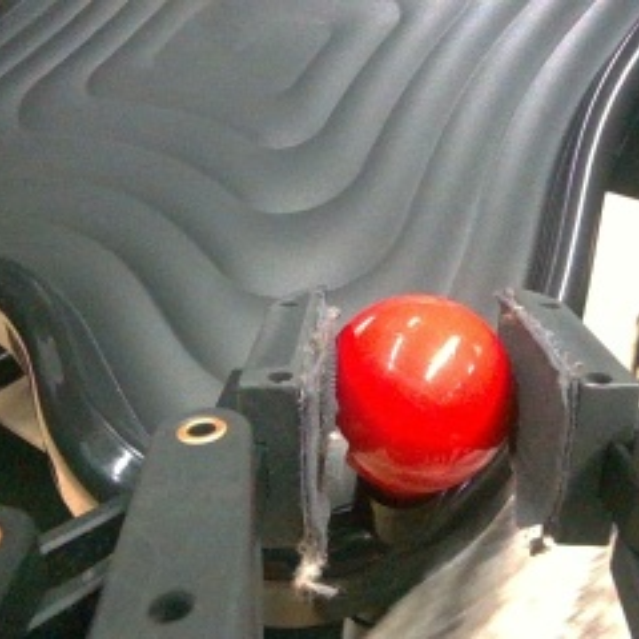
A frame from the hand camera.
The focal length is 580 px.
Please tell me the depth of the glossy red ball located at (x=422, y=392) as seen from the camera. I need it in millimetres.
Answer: 90
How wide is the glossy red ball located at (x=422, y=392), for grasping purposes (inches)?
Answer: 1.1
